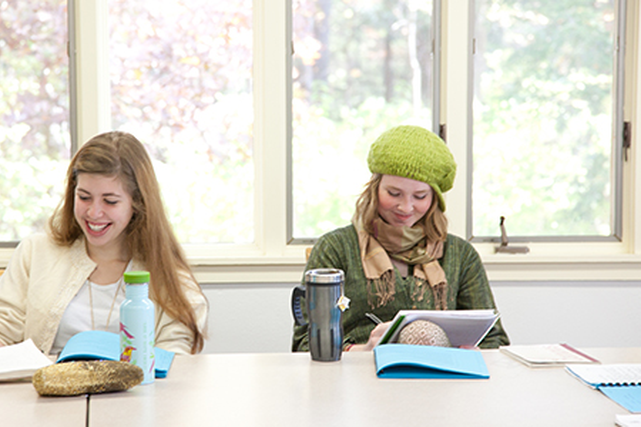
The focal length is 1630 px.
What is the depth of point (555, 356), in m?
3.669
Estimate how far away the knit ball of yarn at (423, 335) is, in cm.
365.6
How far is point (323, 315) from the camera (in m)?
3.608
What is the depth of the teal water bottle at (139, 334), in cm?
338.3
